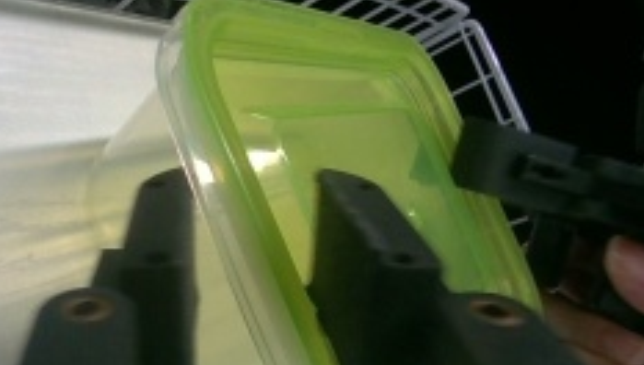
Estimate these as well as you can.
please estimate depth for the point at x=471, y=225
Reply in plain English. It's roughly 0.228 metres from the lens.
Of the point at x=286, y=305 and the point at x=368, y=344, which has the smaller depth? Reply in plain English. The point at x=368, y=344 is nearer the lens.
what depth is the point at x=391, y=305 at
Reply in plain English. 0.085 metres.
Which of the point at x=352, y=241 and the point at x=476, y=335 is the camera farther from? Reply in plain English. The point at x=352, y=241 is farther.
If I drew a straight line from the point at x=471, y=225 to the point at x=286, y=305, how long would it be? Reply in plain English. It comes to 0.131 metres.
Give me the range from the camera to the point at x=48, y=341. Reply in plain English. The point at x=48, y=341 sits about 0.062 metres away.
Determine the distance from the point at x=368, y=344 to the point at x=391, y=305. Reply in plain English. Around 0.007 metres.
